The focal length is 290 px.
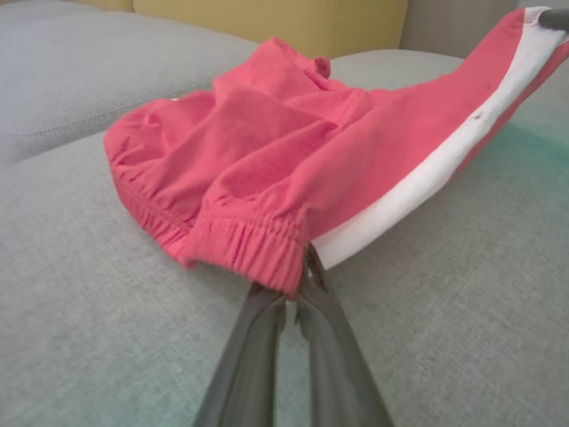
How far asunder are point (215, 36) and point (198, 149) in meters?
0.653

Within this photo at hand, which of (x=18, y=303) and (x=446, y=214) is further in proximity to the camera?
(x=446, y=214)

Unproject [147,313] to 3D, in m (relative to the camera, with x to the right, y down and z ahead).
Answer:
(-0.061, 0.044, 0.127)

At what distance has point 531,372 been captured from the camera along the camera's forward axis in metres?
0.120

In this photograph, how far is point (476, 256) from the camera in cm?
16.4

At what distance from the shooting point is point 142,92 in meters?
0.462

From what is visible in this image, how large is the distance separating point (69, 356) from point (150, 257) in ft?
0.177

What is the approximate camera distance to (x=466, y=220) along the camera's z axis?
183mm

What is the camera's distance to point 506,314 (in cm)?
13.9

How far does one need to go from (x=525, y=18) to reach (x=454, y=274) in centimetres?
22.6

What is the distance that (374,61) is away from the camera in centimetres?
42.7

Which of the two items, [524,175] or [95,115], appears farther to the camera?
[95,115]

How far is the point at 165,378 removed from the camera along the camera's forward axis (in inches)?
4.25

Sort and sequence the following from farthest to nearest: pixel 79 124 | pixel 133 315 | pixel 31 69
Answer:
pixel 31 69
pixel 79 124
pixel 133 315

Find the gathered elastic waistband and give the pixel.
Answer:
(248,249)

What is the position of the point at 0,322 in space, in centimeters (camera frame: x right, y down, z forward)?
(-12.7, 4.9, 12.4)

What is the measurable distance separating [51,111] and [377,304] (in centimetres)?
49.9

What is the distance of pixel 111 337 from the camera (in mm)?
119
